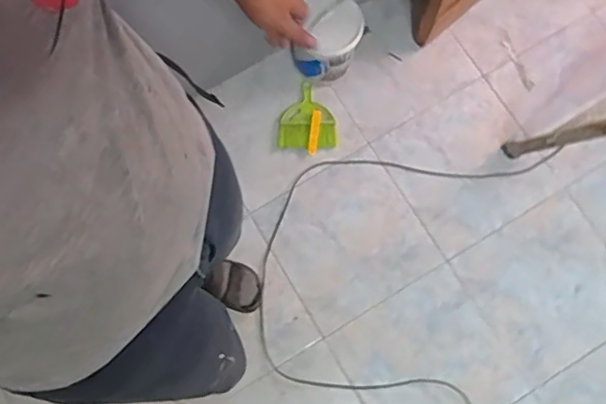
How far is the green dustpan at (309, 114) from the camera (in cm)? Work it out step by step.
Edges: (308, 81), (308, 153)
Real size ≈ 20.9 cm
Size in pixels = 153 - 81 = 72 px
Focal length ≈ 560 px
Distance from the camera = focal length * real size / size in pixels = 560 * 20.9 / 72 = 162.6 cm
